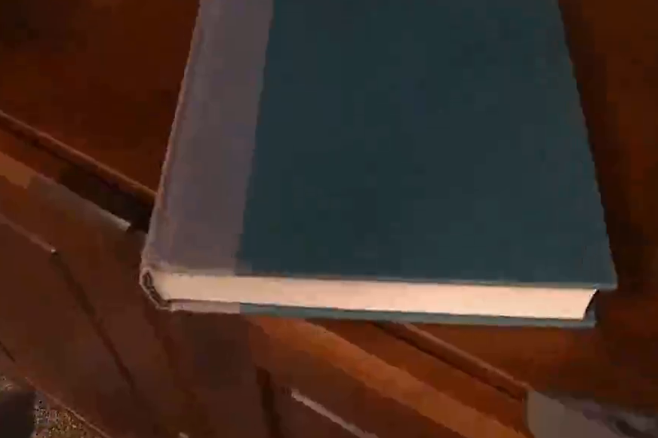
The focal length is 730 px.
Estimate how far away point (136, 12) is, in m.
0.379
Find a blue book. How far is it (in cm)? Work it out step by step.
Pixel: (376, 154)
Endpoints: (181, 94), (579, 104)
Apparent span = √((579 − 181)² + (104 − 94)²) = 398 px
Real span ≈ 15.8 cm
Depth = focal length × real span ÷ apparent span = 730 × 15.8 ÷ 398 = 29.0 cm
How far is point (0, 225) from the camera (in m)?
0.421
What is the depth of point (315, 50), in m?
0.308
